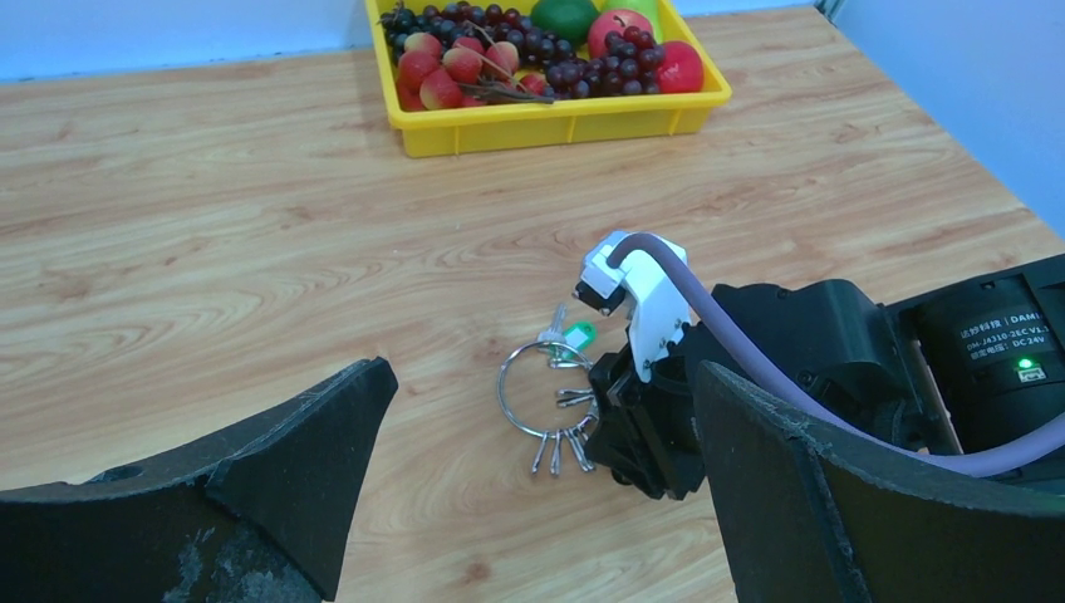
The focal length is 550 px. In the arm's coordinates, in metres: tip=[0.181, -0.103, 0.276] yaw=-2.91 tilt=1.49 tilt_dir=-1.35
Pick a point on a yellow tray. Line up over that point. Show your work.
Yellow tray: at (500, 126)
Where the gripper would land: (492, 551)
Error right in the picture ≈ -0.014 m
Error up in the picture ≈ 0.390 m
Picture right, in the arm's axes = (cos(yaw), sin(yaw)) = (cos(-2.91), sin(-2.91)) = (-0.973, -0.230)
Picture up, in the arm's axes = (-sin(yaw), cos(yaw)) = (0.230, -0.973)
Move = error right × picture right + error up × picture up = -0.014 × (-0.973, -0.230) + 0.390 × (0.230, -0.973) = (0.103, -0.376) m
Target = tip + move = (0.181, -0.103) + (0.103, -0.376) = (0.284, -0.479) m
Length of the move = √(0.103² + (-0.376)²) = 0.390 m
Lined up before the move (within 0.02 m)? 0.390 ≥ 0.02, so no
